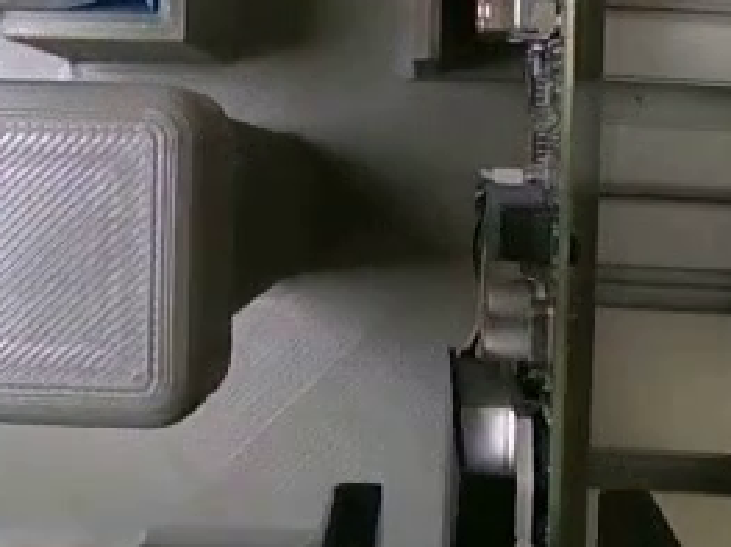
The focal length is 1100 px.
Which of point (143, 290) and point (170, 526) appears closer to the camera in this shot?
point (143, 290)

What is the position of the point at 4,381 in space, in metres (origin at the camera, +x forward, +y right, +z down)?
(0.090, -0.029, 0.009)

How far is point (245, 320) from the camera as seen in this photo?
0.23 metres

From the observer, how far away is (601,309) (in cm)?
23.6

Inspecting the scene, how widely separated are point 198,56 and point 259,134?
0.02 metres

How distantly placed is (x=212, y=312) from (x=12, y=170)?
2.1 cm

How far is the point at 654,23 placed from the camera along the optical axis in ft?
0.75

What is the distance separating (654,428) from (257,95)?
0.11 metres

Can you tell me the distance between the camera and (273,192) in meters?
0.21

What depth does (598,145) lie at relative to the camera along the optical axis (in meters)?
0.23

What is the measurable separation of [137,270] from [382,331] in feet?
0.47

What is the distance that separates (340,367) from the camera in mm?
233

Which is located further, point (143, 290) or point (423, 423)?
point (423, 423)

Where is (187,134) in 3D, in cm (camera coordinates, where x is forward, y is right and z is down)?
(9.1, -1.5, -1.2)

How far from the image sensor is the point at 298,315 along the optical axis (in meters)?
0.23

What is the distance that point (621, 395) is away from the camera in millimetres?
237

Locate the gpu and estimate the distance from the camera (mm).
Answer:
(521, 348), 159 mm

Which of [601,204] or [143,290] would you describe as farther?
[601,204]
